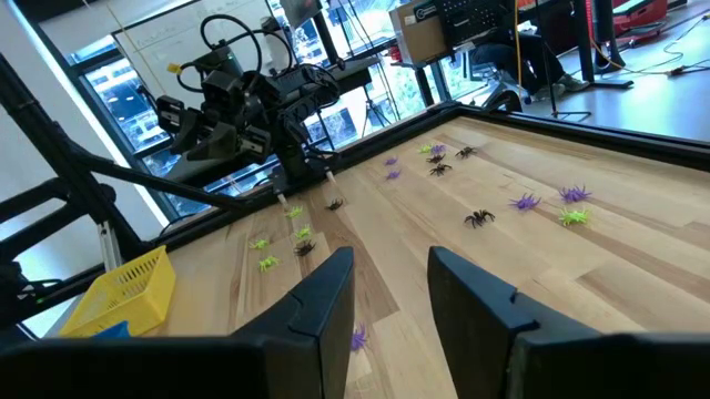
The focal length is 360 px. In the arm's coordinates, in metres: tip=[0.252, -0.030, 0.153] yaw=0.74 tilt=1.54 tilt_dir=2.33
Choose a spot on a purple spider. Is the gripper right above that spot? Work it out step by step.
Purple spider: at (575, 194)
Where the gripper would land: below the picture
Offset right in the picture ≈ 0.173 m
Offset up in the picture ≈ 0.267 m
Picture right, in the arm's axes = (cos(yaw), sin(yaw)) = (cos(0.74), sin(0.74)) = (0.738, 0.674)
Picture up, in the arm's axes = (-sin(yaw), cos(yaw)) = (-0.674, 0.738)
Move = offset right * picture right + offset up * picture up = 0.173 * (0.738, 0.674) + 0.267 * (-0.674, 0.738) = (-0.052, 0.314) m
Target = tip + move = (0.252, -0.030) + (-0.052, 0.314) = (0.200, 0.284) m
Length of the move = sqrt((-0.052)^2 + 0.314^2) = 0.318 m
Lined up (within 0.02 m)? 0.318 >= 0.02, so no
